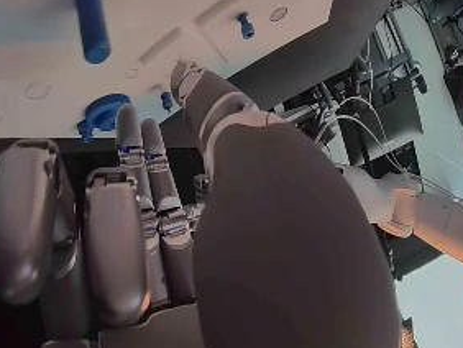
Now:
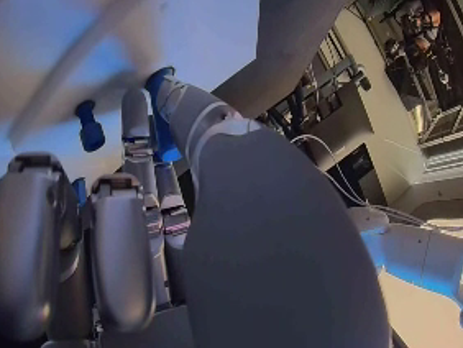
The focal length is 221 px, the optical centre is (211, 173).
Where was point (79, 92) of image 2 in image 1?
[244, 7]
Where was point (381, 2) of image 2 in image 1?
[445, 5]
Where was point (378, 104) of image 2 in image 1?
[432, 110]
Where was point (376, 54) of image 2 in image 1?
[436, 59]
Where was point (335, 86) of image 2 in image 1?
[390, 79]
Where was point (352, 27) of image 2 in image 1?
[414, 24]
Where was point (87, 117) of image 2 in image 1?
[244, 21]
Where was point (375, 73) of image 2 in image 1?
[432, 77]
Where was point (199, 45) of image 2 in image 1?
[299, 2]
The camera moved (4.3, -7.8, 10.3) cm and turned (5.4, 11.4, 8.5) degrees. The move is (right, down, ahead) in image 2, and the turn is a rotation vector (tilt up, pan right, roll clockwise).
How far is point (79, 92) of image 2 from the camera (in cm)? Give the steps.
Same point in image 1: (244, 7)
Lens distortion: too large to triangulate
Depth ≈ 9.9 cm
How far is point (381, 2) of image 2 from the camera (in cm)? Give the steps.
Same point in image 1: (445, 5)
Lens distortion: too large to triangulate
Depth ≈ 156.8 cm
